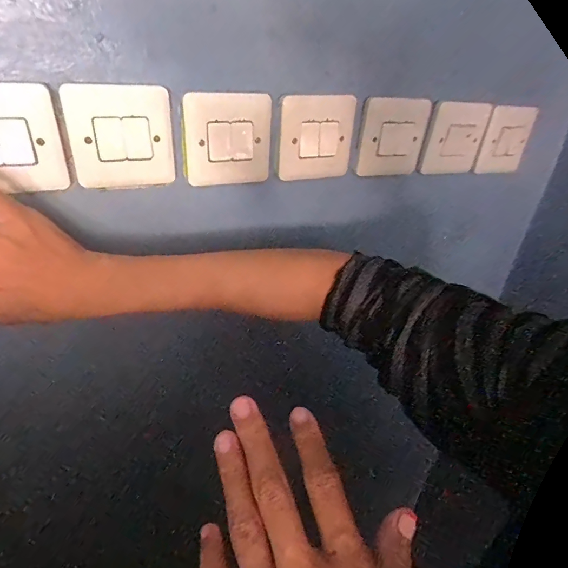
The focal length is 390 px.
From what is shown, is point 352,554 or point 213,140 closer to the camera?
point 352,554

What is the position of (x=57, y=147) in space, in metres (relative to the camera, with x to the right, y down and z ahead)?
(-0.178, -0.107, 0.310)

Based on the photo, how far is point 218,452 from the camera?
213 mm

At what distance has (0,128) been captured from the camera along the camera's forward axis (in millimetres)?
287

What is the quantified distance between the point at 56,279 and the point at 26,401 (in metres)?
0.170

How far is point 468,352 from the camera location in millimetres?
322

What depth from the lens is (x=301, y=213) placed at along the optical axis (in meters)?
0.442

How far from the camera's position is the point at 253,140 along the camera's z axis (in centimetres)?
36.3

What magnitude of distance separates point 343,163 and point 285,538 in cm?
34.2

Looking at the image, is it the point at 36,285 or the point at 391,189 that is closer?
the point at 36,285

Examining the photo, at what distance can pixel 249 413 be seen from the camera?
0.704 ft

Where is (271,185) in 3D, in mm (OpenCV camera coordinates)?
(-12, -100, 398)

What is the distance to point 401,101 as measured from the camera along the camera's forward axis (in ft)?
1.318

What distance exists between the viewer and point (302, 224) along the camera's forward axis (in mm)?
450

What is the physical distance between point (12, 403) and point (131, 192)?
0.789 feet

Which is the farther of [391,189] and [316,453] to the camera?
[391,189]

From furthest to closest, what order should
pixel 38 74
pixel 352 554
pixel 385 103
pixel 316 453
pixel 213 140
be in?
1. pixel 385 103
2. pixel 213 140
3. pixel 38 74
4. pixel 316 453
5. pixel 352 554

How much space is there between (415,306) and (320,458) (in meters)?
0.170

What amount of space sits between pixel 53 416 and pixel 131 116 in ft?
0.997

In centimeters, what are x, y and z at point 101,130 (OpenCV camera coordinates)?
(-14.4, -12.2, 31.2)

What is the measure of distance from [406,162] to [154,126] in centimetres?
27.7

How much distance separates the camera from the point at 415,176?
1.546 ft

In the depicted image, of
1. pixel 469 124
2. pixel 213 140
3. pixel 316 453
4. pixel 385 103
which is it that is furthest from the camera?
pixel 469 124
